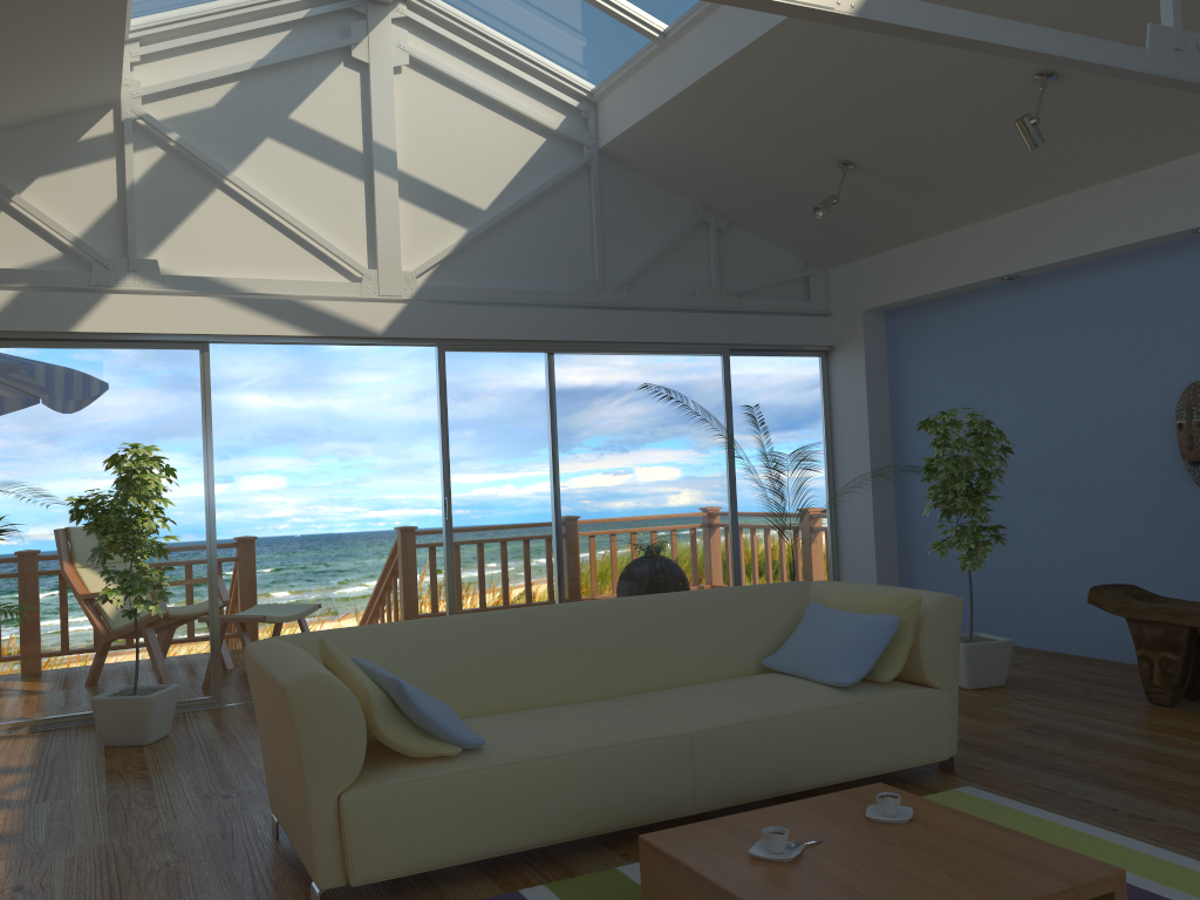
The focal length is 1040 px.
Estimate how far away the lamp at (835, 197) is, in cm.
599.8
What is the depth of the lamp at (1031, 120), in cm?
475.0
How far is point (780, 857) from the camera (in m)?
2.488
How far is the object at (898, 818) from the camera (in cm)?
272.1
